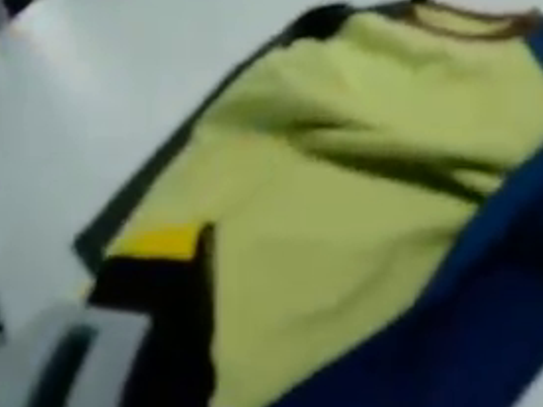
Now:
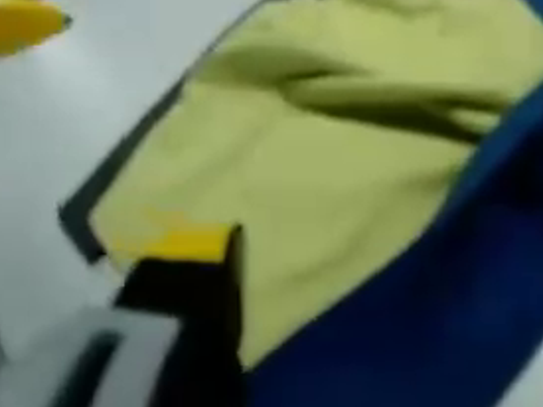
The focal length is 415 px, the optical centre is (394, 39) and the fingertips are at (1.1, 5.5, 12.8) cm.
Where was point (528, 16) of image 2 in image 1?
[533, 70]
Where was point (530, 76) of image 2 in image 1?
[532, 137]
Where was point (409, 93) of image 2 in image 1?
[414, 151]
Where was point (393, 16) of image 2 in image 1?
[399, 65]
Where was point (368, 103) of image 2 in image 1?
[373, 157]
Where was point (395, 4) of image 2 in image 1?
[402, 52]
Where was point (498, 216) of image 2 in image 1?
[496, 275]
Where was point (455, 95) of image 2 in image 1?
[458, 156]
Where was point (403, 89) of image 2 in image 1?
[408, 147]
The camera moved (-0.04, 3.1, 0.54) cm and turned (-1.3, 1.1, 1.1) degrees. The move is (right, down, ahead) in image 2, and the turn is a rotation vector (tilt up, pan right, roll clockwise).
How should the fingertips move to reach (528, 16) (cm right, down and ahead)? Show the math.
Match in image 1: (533, 70)
Lens distortion: small
With the camera's turn undone = (533, 70) rotated by (1.3, -1.1, -1.1) degrees = (524, 58)
Parallax in y = 58 - 16 = 42 px
Pixels from centre = 58 - 39 = 19 px
Depth = (focal length × move down - pixels from centre × move ahead) / parallax = (415 × 3.1 - 19 × 0.54) / 42 = (1286.5 - 10.26) / 42 = 1276.24 / 42 = 30.4 cm
Right of the camera ≈ 10.2 cm
Down from the camera ≈ -1.7 cm
From the fingertips = (right, down, depth) - fingertips = (10.2, -1.7, 30.4) - (1.1, 5.5, 12.8) = (9.1, -7.2, 17.6) cm
Is that point where the fingertips would close? no
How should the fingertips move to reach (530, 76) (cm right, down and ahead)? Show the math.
Match in image 1: (532, 137)
Lens distortion: too large to triangulate
Estimated depth ≈ 23.4 cm
Right of the camera ≈ 8.0 cm
Down from the camera ≈ 2.2 cm
From the fingertips = (right, down, depth) - fingertips = (8.0, 2.2, 23.4) - (1.1, 5.5, 12.8) = (6.9, -3.3, 10.6) cm
Is that point where the fingertips would close? no
